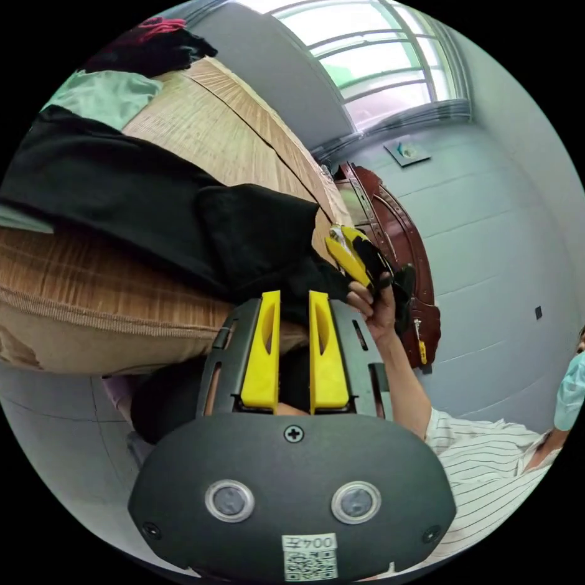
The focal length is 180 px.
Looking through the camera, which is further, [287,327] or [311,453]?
[287,327]

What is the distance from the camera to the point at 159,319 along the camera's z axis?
6.55 inches

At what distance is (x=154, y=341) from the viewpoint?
0.533ft

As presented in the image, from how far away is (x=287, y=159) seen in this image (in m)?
0.82

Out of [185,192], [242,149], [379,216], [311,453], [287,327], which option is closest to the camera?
[311,453]

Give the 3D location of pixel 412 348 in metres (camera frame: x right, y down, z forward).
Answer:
(1.076, 0.497, 1.311)

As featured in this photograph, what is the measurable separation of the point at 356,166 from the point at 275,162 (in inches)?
87.88

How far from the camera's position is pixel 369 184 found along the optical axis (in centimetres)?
195.7

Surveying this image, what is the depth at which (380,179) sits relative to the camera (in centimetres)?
194.9

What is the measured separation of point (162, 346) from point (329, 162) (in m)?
3.02

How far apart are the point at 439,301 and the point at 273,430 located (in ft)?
6.58

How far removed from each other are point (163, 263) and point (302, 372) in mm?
382

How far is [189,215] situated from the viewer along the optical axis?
22.6cm

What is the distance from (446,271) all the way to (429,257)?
23.1cm

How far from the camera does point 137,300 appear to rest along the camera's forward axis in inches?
5.87

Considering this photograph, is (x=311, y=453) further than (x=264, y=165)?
No

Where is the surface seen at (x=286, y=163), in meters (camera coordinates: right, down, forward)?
(-0.031, -0.671, 0.774)

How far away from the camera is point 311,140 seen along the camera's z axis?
2.04 meters

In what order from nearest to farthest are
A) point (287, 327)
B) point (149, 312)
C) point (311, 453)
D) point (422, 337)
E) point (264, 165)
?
point (311, 453) → point (149, 312) → point (287, 327) → point (264, 165) → point (422, 337)

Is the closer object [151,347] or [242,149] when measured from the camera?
[151,347]

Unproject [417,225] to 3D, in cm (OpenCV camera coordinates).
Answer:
(142.7, -77.6, 163.7)

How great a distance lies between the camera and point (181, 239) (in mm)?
205

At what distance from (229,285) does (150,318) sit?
0.384 feet
